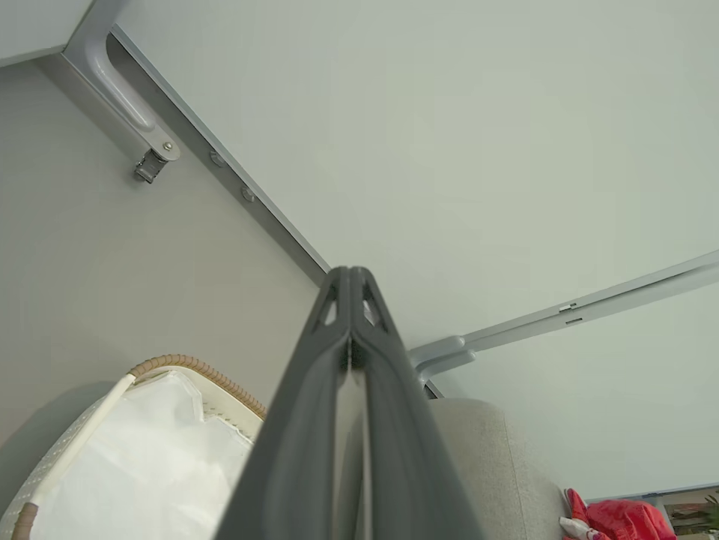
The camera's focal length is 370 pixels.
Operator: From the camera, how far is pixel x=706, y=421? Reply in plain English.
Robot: In this image, the depth of pixel x=706, y=421 is roughly 1011 millimeters.
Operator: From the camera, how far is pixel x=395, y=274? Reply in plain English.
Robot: In this image, the depth of pixel x=395, y=274 is roughly 821 millimeters.
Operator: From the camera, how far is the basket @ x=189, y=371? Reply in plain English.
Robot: In this image, the depth of the basket @ x=189, y=371 is roughly 394 millimeters.
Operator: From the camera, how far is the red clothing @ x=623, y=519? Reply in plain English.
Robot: In this image, the depth of the red clothing @ x=623, y=519 is roughly 558 millimeters.
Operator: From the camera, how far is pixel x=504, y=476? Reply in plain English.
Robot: In this image, the depth of pixel x=504, y=476 is roughly 580 millimeters.
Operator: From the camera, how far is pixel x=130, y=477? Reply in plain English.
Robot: In this image, the depth of pixel x=130, y=477 is roughly 381 millimeters.
